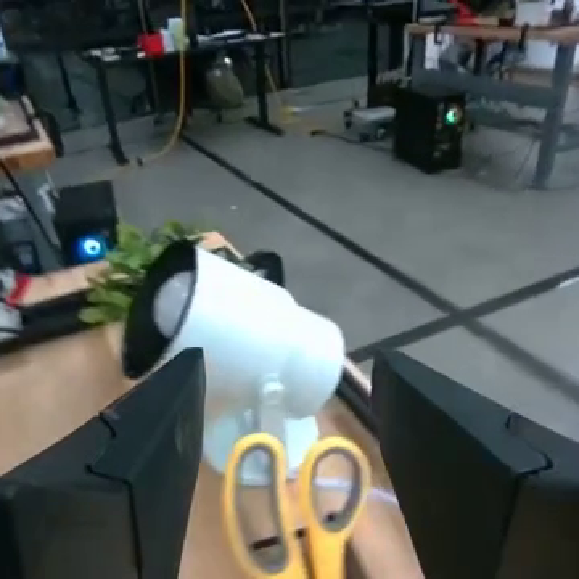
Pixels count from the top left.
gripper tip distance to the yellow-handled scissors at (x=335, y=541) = 19.6 cm
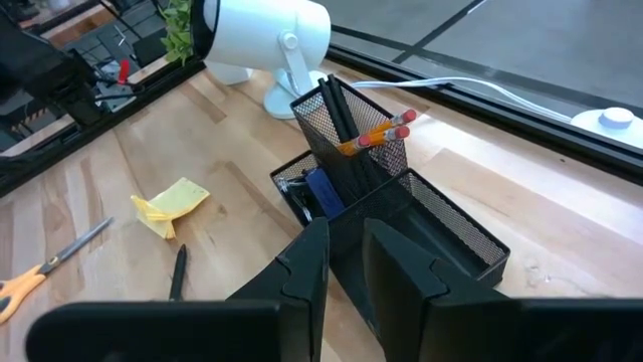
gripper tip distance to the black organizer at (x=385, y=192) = 17.4 cm
